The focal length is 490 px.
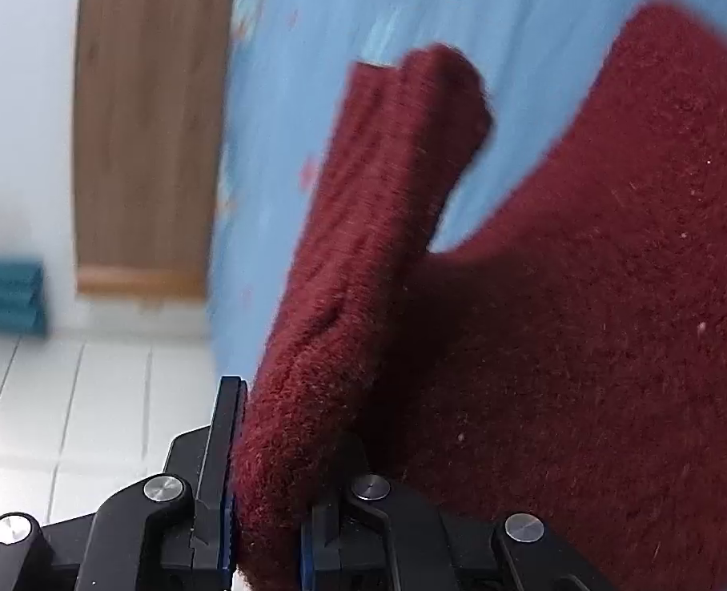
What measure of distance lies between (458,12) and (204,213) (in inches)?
60.72

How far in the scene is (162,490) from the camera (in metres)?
0.075

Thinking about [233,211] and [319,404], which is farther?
[233,211]

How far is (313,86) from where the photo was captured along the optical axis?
25.65 inches

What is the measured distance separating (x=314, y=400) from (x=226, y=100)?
1623mm

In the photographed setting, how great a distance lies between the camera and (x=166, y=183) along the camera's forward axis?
1617 millimetres

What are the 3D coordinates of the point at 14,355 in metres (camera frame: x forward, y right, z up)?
(1.747, -1.476, -0.285)

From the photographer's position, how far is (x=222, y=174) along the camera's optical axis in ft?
5.001

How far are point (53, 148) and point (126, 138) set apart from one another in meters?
0.304

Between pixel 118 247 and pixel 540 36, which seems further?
pixel 118 247

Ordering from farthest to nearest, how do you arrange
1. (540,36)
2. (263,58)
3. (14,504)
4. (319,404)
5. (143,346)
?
(143,346) > (14,504) > (263,58) > (540,36) > (319,404)

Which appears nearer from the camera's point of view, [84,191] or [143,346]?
[84,191]

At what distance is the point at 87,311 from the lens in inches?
73.63

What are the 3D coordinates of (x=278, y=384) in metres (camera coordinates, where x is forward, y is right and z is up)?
(0.089, -0.015, -0.016)

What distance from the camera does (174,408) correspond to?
5.848 ft

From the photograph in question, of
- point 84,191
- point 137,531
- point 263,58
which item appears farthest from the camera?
point 84,191

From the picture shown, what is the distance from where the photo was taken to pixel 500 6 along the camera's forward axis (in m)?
0.271

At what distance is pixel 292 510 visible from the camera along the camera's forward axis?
79mm

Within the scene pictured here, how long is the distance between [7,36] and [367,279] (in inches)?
72.49

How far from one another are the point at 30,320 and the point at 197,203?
90.5cm

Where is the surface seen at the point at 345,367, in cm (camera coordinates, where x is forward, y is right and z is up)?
(8.7, -0.3, -1.3)

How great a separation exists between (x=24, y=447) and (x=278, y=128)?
145.1 cm

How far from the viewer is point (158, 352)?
2015mm
